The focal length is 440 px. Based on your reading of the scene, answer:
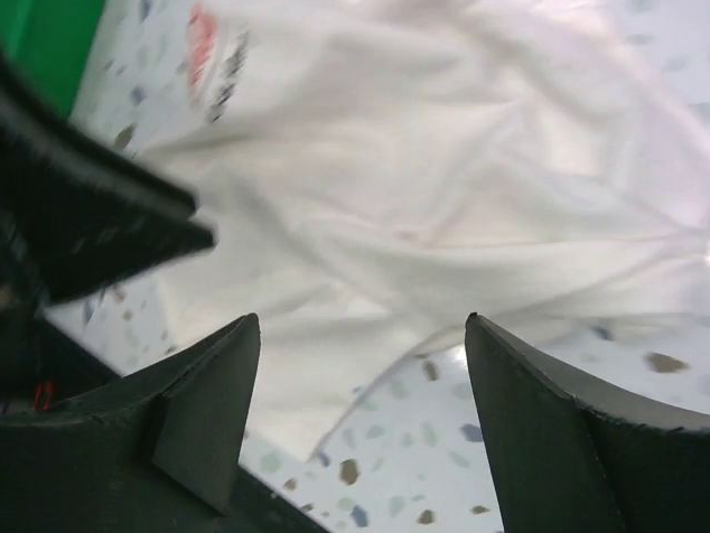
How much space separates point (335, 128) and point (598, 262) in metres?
0.189

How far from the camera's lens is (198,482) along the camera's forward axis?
0.096 meters

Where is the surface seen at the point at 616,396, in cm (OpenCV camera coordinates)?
(4.8, 2.4, 7.9)

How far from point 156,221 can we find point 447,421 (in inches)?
8.23

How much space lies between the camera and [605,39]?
244mm

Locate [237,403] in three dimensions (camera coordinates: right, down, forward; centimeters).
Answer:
(-3.3, 3.9, 12.4)

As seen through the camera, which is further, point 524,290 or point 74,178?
point 524,290

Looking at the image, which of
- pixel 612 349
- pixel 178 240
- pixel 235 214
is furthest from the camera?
pixel 235 214

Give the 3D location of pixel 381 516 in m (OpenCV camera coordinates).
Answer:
(0.018, 0.174, 0.301)

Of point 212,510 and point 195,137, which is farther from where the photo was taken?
point 195,137

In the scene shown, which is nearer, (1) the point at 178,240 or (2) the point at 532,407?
(2) the point at 532,407

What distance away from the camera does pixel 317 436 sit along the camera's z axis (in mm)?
319

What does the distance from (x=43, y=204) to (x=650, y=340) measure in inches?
11.76

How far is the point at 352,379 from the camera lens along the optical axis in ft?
1.010

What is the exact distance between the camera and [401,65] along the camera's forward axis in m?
0.278

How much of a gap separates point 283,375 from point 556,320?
0.193m

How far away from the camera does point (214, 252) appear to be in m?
0.352

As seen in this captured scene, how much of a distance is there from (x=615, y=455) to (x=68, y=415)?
0.079 meters

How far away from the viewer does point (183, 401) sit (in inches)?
3.47

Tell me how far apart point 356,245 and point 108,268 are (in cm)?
15.3

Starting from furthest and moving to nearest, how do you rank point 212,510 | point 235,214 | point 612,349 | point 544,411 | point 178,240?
1. point 235,214
2. point 612,349
3. point 178,240
4. point 212,510
5. point 544,411

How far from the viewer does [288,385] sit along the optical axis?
0.328 metres

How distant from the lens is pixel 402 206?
29.0 centimetres
